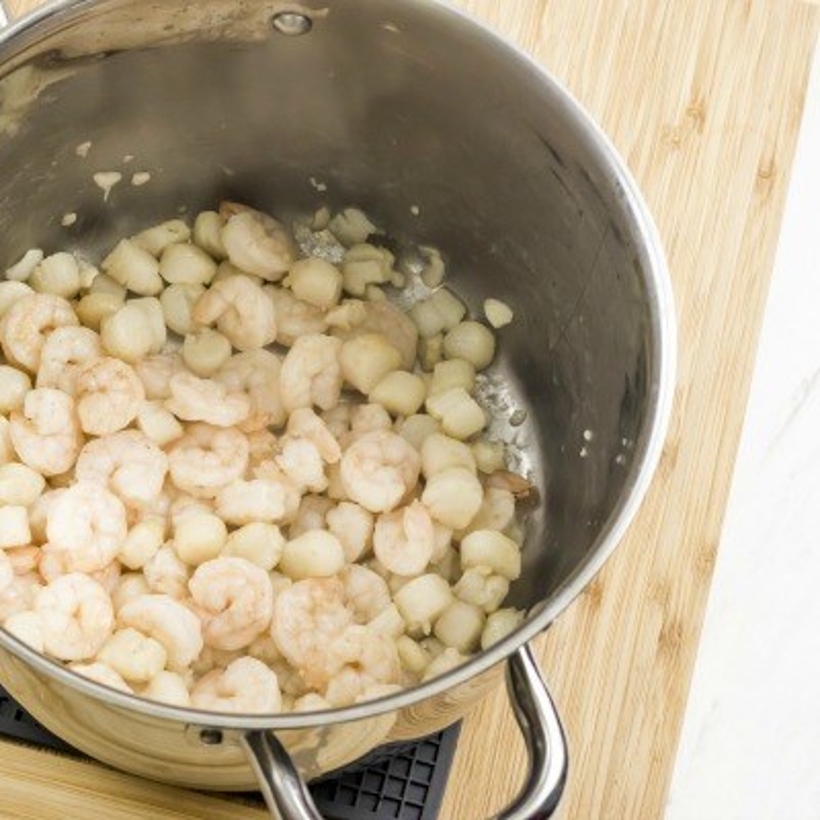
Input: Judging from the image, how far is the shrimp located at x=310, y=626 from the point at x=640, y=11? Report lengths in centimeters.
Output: The distance is about 24.5 cm.
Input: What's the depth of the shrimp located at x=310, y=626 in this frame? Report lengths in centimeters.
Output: Approximately 66.9 cm.
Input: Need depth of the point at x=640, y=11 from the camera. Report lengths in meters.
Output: Roughly 0.758 m from the viewpoint.
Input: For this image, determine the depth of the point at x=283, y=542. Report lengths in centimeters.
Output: I'd say 70.1 cm.
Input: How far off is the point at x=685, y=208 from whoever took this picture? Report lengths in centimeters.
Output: It's 74.6 cm away.
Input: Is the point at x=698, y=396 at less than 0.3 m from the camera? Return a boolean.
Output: False
